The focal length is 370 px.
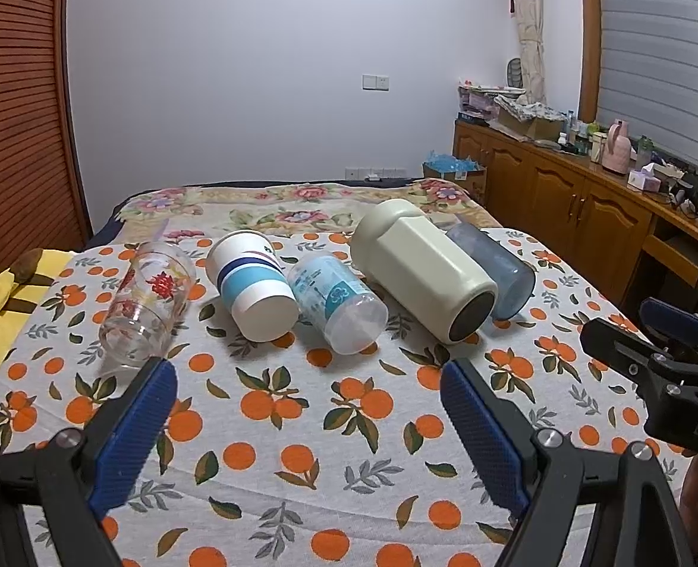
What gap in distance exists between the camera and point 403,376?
28.2 centimetres

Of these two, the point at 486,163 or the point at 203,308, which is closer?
the point at 203,308

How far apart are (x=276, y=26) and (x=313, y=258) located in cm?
199.0

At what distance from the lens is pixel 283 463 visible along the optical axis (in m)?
0.21

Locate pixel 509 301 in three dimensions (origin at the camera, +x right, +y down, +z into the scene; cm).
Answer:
(15.5, 1.8, 33.0)

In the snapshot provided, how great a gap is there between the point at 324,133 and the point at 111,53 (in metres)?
1.42

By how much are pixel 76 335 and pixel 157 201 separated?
107.9 centimetres

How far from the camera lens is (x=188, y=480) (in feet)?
0.61

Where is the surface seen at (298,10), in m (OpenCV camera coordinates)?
(-0.248, -1.541, 1.638)

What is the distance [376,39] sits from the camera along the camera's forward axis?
183.7cm

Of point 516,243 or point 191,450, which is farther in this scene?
point 516,243

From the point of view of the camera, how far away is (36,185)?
2.391 ft

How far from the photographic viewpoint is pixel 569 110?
5.531ft

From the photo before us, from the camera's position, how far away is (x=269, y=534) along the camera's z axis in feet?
0.55

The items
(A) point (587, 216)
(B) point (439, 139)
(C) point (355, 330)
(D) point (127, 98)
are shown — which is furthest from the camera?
(B) point (439, 139)

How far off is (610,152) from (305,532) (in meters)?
1.79

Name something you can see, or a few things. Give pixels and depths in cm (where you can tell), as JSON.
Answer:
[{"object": "bed", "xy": [289, 211], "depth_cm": 123.2}, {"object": "blue translucent cup", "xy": [497, 271]}]

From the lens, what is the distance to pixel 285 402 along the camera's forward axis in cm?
25.0
